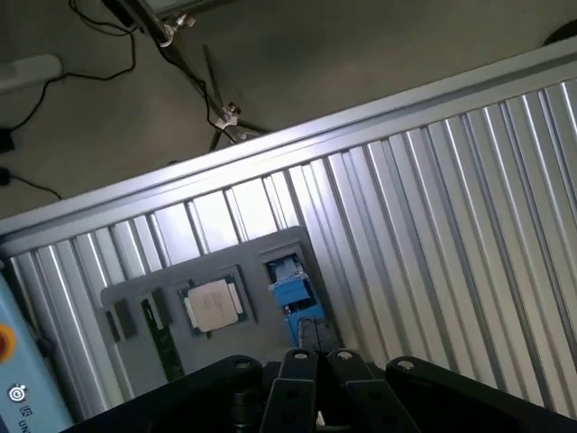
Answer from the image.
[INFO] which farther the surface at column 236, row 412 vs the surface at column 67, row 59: the surface at column 67, row 59
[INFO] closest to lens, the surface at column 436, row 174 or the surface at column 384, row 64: the surface at column 436, row 174
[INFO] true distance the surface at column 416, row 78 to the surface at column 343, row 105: 10 inches
